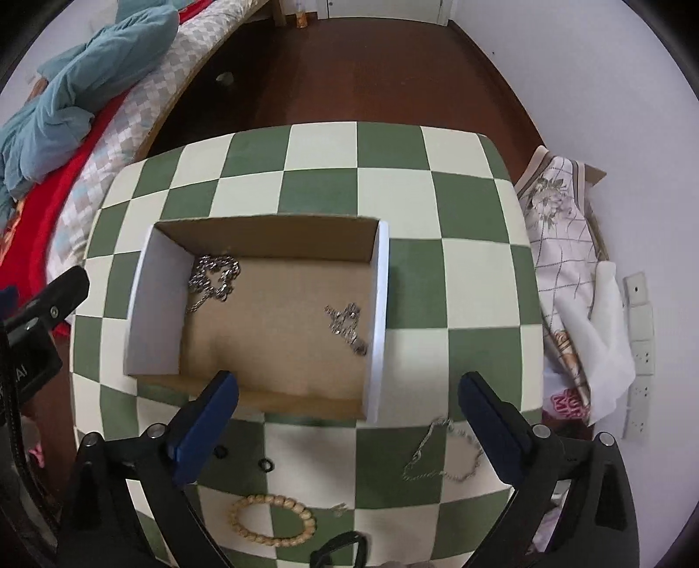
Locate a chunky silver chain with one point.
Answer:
[214, 275]

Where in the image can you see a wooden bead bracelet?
(272,520)

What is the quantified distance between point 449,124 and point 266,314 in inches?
40.48

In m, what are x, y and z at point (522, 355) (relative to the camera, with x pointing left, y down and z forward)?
(-0.160, 0.054, 0.206)

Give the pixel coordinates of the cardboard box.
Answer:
(380, 314)

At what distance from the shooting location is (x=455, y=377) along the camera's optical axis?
0.20 m

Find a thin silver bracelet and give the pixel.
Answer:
[445,455]

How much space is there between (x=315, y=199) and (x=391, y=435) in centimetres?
22.1

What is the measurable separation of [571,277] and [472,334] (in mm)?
454

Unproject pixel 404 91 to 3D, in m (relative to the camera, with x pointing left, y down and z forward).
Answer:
(-0.238, -0.869, 0.880)

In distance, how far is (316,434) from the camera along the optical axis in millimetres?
198

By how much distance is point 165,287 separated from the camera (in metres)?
0.19

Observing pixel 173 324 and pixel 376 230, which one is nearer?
pixel 376 230

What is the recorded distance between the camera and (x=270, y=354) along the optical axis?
0.695ft

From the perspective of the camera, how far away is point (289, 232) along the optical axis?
0.605 feet

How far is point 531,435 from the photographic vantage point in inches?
2.39

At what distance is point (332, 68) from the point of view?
0.93 metres

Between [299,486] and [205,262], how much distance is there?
0.22 m

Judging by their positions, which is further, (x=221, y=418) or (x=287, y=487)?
(x=287, y=487)

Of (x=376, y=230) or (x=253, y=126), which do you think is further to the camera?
(x=253, y=126)

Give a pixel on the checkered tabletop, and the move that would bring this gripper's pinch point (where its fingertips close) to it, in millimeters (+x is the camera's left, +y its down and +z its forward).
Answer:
(476, 284), offset (-114, -47, 93)

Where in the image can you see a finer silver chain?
(346, 325)

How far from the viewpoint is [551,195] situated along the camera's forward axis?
0.45 m
